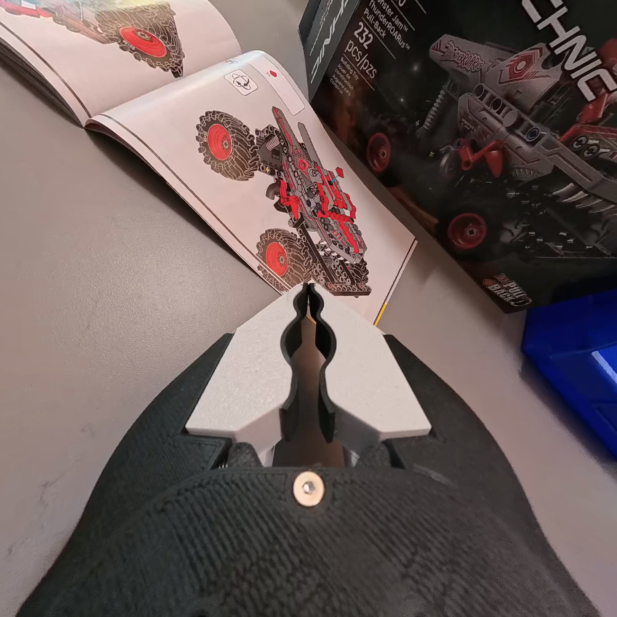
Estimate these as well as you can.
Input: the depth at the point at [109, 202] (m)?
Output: 0.124 m
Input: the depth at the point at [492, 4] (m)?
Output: 0.128 m
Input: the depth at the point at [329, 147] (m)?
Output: 0.196 m
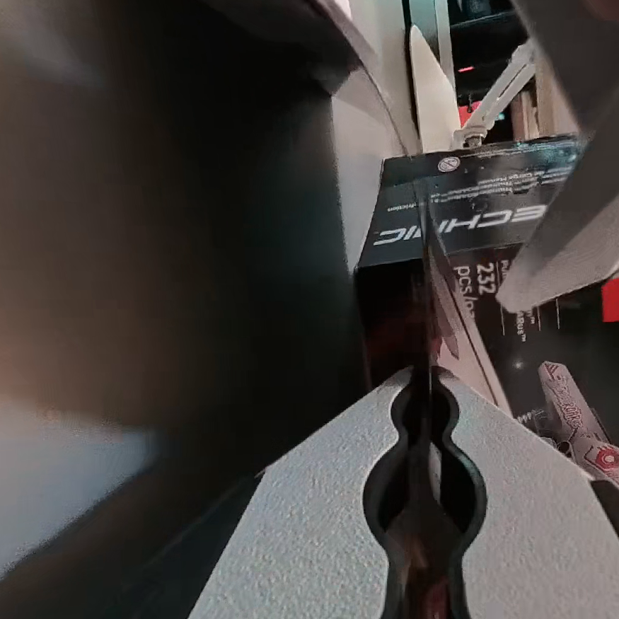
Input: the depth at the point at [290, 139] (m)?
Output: 0.221 m
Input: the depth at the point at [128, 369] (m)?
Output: 0.130 m
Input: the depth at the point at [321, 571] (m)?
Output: 0.073 m
